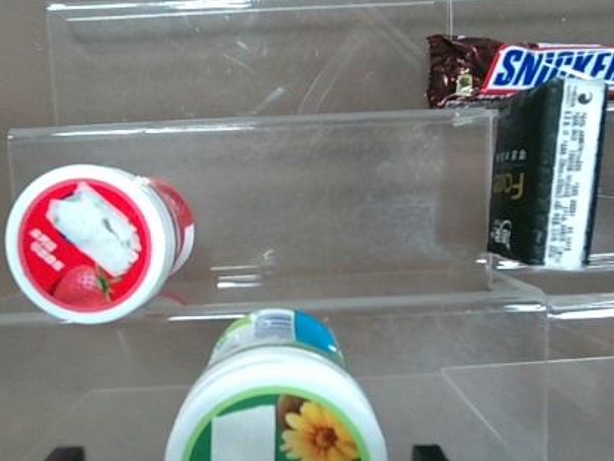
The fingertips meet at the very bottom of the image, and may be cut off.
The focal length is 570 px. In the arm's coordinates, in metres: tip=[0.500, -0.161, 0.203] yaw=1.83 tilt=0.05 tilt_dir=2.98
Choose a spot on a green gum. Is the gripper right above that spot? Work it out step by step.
Green gum: pixel (276, 457)
Spot straight below the gripper: (251, 453)
Gap right in the picture ≈ 0.007 m
Gap up in the picture ≈ 0.007 m
Picture right, in the arm's axes = (cos(yaw), sin(yaw)) = (cos(1.83), sin(1.83)) = (-0.256, 0.967)
Picture up, in the arm's axes = (-sin(yaw), cos(yaw)) = (-0.967, -0.256)
Move = gap right × picture right + gap up × picture up = 0.007 × (-0.256, 0.967) + 0.007 × (-0.967, -0.256) = (-0.009, 0.005) m
New position = tip + move = (0.500, -0.161) + (-0.009, 0.005) = (0.491, -0.156) m
Distance to move = √((-0.009)² + 0.005²) = 0.010 m
Lined up (within 0.02 m)? 0.010 < 0.02, so yes
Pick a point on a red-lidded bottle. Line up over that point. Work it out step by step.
Red-lidded bottle: pixel (96, 243)
Spot straight below the gripper: (251, 453)
Gap right in the picture ≈ -0.052 m
Gap up in the picture ≈ 0.056 m
Picture right, in the arm's axes = (cos(yaw), sin(yaw)) = (cos(1.83), sin(1.83)) = (-0.256, 0.967)
Picture up, in the arm's axes = (-sin(yaw), cos(yaw)) = (-0.967, -0.256)
Move = gap right × picture right + gap up × picture up = -0.052 × (-0.256, 0.967) + 0.056 × (-0.967, -0.256) = (-0.041, -0.065) m
New position = tip + move = (0.500, -0.161) + (-0.041, -0.065) = (0.459, -0.226) m
Distance to move = √((-0.041)² + (-0.065)²) = 0.077 m
Lined up before moving (within 0.02 m)? 0.077 ≥ 0.02, so no
